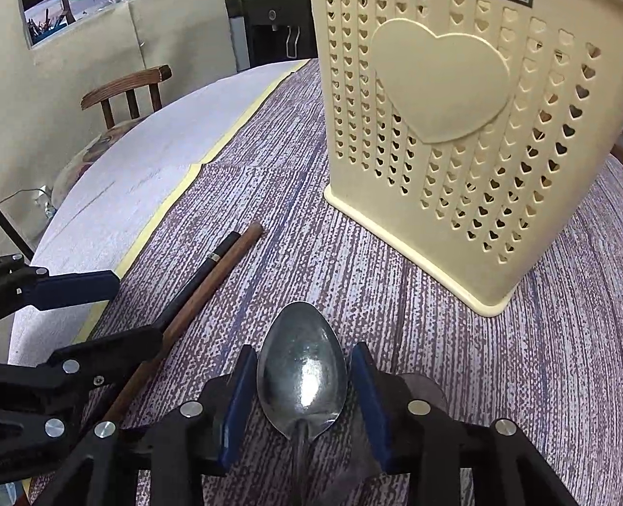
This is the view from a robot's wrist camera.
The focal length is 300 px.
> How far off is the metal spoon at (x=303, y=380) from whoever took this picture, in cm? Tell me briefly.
The metal spoon at (x=303, y=380) appears at a camera distance of 10.4 cm.
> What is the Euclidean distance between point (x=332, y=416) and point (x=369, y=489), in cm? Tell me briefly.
From point (x=332, y=416) to point (x=369, y=489) it is 3.5 cm.
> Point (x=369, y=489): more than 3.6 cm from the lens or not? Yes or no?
Yes
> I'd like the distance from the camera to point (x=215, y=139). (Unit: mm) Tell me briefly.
Along the camera's viewing axis, point (x=215, y=139) is 261 mm out.
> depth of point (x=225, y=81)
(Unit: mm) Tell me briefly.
The distance from the camera to point (x=225, y=81) is 393 mm.
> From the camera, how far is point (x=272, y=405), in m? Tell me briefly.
From the lens, point (x=272, y=405) is about 0.103 m away.
